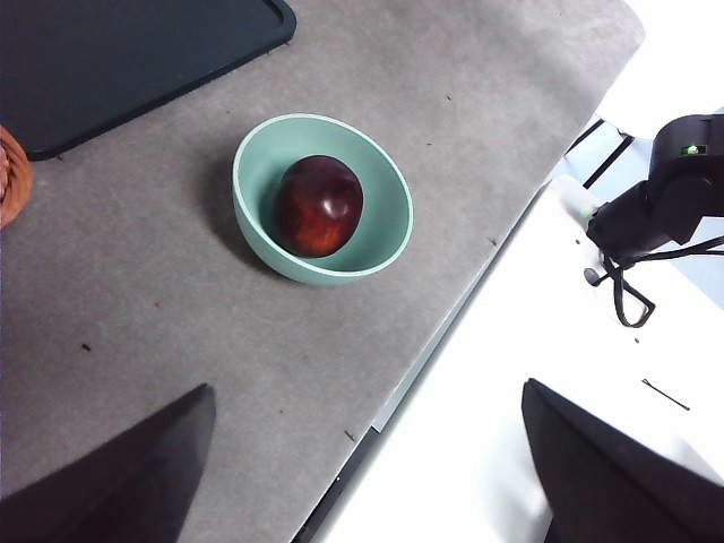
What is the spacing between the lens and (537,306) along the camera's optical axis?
17.35 inches

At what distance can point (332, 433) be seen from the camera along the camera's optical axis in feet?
1.04

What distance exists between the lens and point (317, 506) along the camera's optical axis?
29.9cm

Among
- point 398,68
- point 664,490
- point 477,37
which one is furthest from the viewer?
point 477,37

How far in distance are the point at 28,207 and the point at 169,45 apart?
0.17 m

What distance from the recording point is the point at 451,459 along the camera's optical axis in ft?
1.13

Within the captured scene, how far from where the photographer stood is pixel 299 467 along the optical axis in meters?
0.30

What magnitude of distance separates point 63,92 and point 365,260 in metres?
0.22

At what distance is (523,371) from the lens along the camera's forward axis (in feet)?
1.32

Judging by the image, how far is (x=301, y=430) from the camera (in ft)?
1.02

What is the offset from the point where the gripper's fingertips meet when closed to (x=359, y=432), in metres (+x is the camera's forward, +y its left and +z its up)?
(0.202, 0.008, -0.072)

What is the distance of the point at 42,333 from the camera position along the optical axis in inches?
10.74

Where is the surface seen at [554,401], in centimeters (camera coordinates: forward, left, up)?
(10.7, -3.8, -2.7)

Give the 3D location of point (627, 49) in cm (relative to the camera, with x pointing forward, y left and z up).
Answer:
(74.6, -37.1, 32.3)

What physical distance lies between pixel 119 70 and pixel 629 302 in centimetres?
47.3

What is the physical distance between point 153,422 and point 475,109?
0.49 metres

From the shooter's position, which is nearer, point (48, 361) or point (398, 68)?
point (48, 361)

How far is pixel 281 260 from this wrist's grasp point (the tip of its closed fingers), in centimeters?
20.2

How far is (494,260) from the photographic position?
1.471 feet

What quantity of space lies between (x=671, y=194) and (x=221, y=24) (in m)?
0.39

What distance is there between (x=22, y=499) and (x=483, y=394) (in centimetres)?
33.6

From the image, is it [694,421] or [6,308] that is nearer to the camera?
[6,308]

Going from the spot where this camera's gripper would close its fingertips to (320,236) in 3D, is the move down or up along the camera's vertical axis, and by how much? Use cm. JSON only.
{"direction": "up", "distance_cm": 5.2}

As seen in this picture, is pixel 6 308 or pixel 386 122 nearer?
pixel 6 308

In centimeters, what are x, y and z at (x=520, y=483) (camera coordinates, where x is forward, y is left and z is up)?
(36.0, -10.5, -14.7)

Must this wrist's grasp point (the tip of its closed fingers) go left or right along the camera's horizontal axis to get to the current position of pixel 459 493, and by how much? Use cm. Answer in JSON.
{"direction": "right", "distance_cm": 5.7}

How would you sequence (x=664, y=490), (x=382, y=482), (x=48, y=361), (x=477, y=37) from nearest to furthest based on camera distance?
(x=664, y=490) < (x=48, y=361) < (x=382, y=482) < (x=477, y=37)
